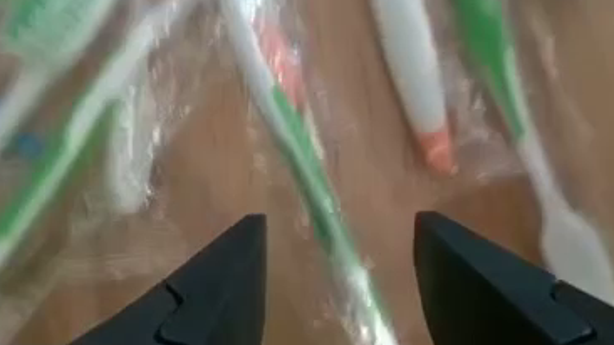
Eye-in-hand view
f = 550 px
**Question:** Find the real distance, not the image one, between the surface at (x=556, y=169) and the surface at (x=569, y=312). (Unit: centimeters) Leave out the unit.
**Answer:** 9.8

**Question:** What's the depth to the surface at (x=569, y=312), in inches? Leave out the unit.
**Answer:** 2.6

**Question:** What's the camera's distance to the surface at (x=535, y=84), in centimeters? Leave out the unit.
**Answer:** 15.8

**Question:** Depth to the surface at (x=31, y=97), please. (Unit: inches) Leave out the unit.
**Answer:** 4.4

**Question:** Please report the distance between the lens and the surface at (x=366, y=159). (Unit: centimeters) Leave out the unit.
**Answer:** 14.5

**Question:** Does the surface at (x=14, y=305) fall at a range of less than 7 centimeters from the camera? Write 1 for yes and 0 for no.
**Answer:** 0

